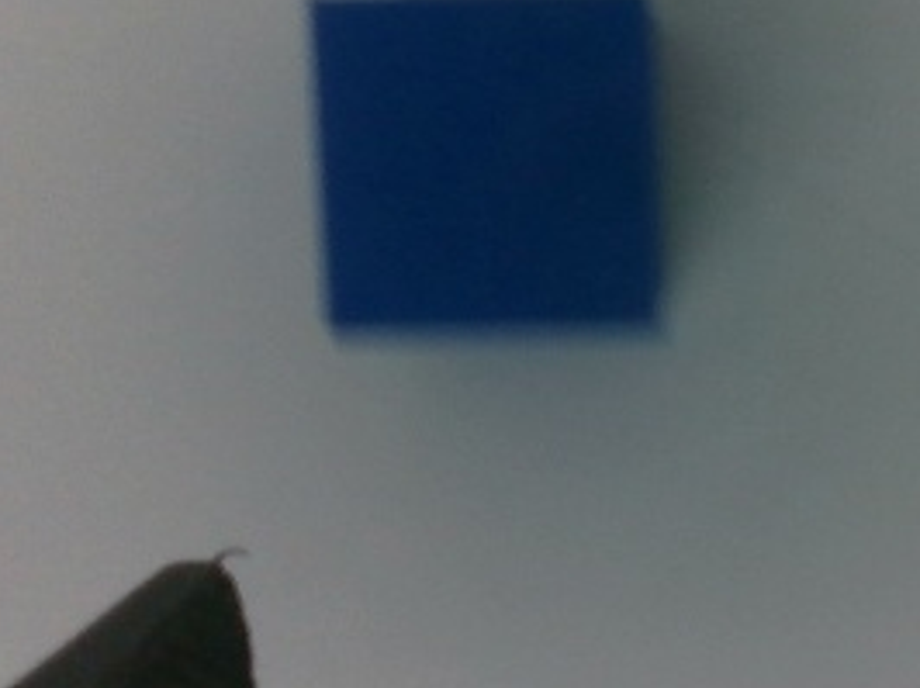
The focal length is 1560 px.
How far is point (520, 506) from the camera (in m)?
0.285
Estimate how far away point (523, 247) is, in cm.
22.6
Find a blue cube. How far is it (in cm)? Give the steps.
Location: (489, 160)
Edge pixels: (319, 165), (661, 157)
Size in the image = √((661 - 319)² + (165 - 157)²) = 342 px
Physical size ≈ 5.0 cm
Depth = focal length × physical size / size in the image = 1560 × 5.0 / 342 = 22.8 cm
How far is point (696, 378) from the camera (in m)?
0.281
